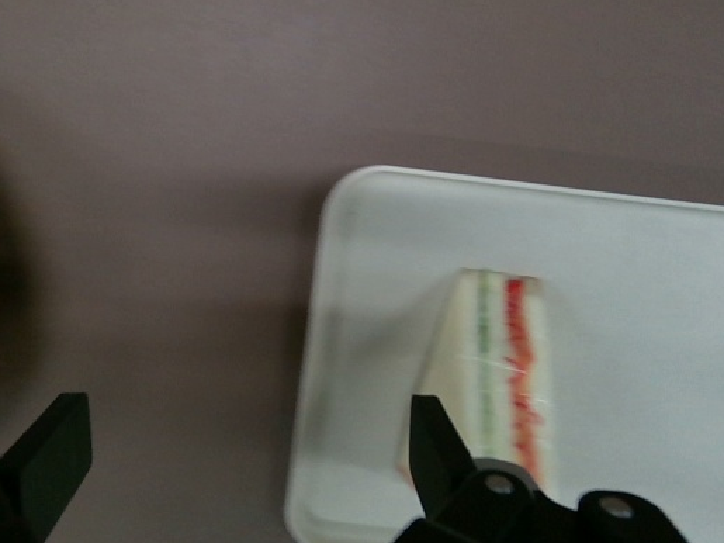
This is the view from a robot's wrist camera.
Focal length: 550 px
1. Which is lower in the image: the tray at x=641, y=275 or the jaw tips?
The jaw tips are lower in the image.
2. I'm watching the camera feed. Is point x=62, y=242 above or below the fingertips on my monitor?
In the photo, point x=62, y=242 is above the fingertips.
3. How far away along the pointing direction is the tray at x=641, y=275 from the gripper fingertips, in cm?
16.8 centimetres ahead.
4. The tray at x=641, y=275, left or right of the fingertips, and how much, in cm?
22.5 centimetres right.
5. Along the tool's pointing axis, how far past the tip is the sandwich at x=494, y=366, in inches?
Close to 5.1 inches.
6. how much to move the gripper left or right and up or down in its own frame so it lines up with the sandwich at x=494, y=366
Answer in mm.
The gripper should go 123 millimetres right and 47 millimetres down.
